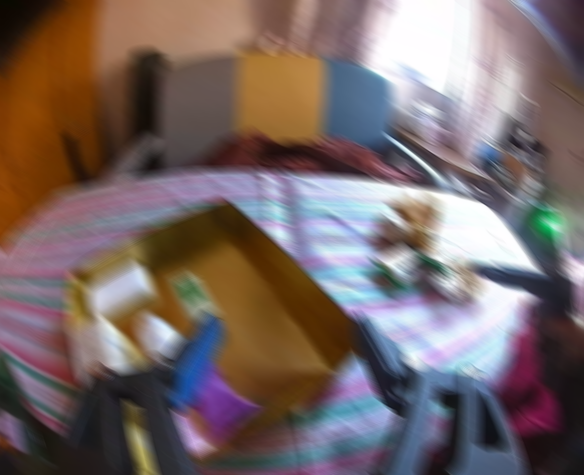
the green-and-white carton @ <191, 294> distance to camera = 23 centimeters.
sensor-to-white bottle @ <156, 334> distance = 18 centimeters.
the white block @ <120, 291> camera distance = 23 centimeters.
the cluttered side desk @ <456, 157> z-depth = 100 centimeters.
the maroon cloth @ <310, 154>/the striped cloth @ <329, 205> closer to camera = The striped cloth.
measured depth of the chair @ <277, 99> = 79 centimeters.
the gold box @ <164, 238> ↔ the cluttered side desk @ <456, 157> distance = 153 centimeters.
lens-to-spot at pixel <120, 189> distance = 44 centimeters.
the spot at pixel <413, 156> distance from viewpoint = 82 centimeters.
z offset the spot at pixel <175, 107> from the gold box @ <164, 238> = 45 centimeters.
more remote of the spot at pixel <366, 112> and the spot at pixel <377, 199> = The spot at pixel <366, 112>.
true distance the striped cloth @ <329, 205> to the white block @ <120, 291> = 39 centimeters.
